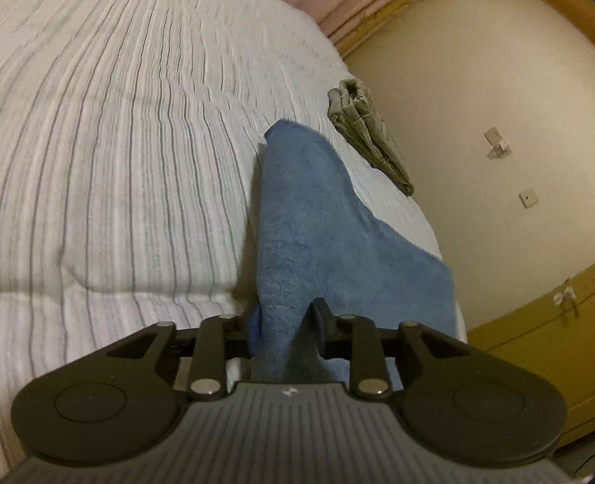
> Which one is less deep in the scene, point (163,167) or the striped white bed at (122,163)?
The striped white bed at (122,163)
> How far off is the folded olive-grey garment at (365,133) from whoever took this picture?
0.569 meters
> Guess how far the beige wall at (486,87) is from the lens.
1.363 meters
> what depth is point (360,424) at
0.049 meters
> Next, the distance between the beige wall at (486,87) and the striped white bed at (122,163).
2.062 meters
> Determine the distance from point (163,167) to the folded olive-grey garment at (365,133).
0.491 meters
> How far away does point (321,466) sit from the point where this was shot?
0.039 meters
